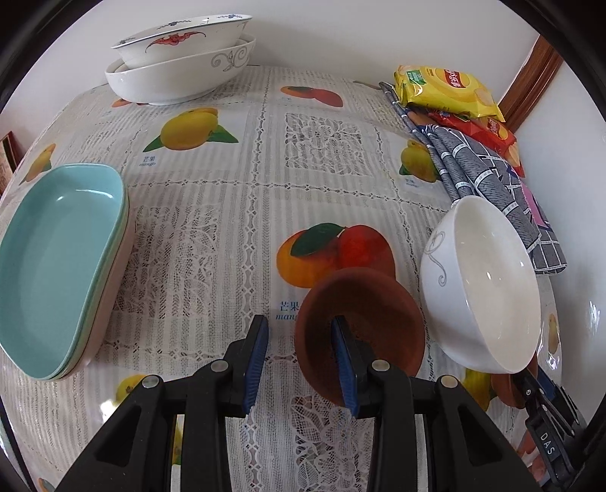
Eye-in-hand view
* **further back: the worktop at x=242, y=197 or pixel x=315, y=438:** worktop at x=242, y=197
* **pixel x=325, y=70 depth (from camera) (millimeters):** 306
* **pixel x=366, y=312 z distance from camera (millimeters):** 128
